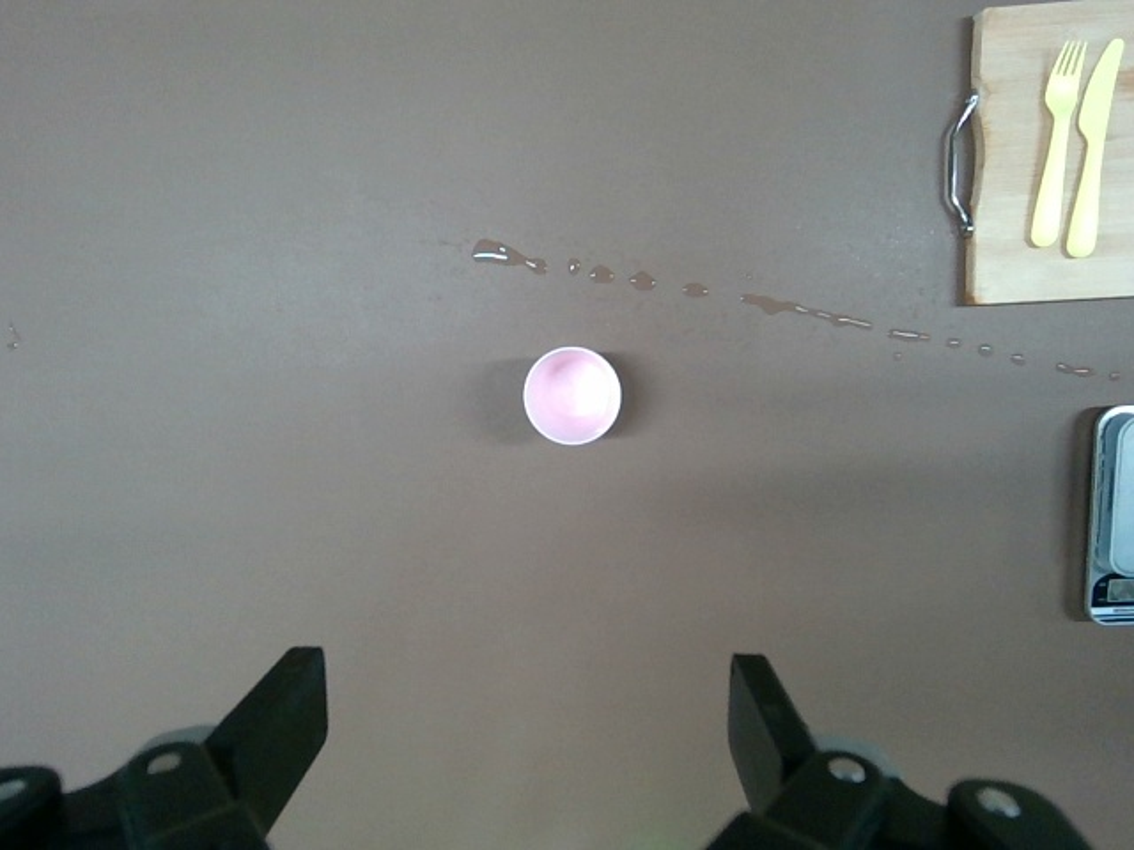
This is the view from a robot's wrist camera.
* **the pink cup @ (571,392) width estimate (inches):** 3.2
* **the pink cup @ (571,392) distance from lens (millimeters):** 612
